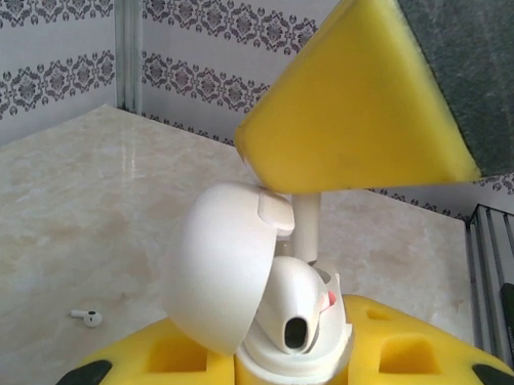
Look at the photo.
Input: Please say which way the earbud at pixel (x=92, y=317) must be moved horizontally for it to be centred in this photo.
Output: right
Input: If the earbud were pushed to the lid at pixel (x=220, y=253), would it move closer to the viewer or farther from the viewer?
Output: closer
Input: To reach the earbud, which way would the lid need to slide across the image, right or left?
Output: left
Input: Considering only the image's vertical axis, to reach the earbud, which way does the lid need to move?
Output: down
